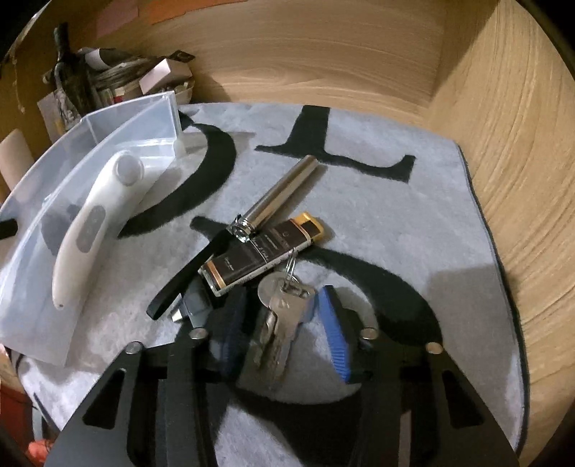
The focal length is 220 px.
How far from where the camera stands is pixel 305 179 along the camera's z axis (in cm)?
18.3

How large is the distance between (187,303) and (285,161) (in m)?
0.155

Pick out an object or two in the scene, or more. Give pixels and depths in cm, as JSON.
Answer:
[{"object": "bin", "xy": [108, 122], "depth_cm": 18.8}, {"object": "keys", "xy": [284, 305], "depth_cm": 11.7}, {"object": "grey mat", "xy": [395, 223], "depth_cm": 15.9}, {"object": "lighter", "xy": [262, 252], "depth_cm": 13.2}]

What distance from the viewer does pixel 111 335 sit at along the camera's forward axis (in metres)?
0.101

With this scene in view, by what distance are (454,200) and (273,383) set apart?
0.219 meters

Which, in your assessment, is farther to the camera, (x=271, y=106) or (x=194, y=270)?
(x=271, y=106)

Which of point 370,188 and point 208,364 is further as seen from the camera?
point 370,188

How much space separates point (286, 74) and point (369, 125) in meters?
0.176

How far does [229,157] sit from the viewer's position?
212 mm

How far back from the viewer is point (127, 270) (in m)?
0.131

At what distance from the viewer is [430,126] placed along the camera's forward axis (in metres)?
0.272

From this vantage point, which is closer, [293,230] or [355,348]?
[355,348]

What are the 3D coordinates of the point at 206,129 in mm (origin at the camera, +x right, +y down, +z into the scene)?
(-99, -143, 256)

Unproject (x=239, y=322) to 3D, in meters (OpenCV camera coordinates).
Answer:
(-0.019, 0.037, 0.092)

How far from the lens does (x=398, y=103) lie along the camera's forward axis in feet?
0.948

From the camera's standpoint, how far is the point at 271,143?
0.229 meters

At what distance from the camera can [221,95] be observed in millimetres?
346

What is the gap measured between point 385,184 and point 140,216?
22.2 cm
